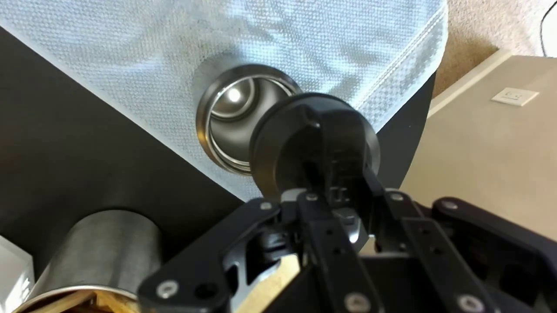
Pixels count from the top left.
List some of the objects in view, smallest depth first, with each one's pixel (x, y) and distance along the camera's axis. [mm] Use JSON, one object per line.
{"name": "stainless steel canister", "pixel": [114, 251], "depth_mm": 358}
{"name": "white box", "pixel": [17, 276], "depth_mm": 370}
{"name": "light blue cloth", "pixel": [141, 58], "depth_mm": 371}
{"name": "white wall outlet", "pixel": [515, 96], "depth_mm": 1142}

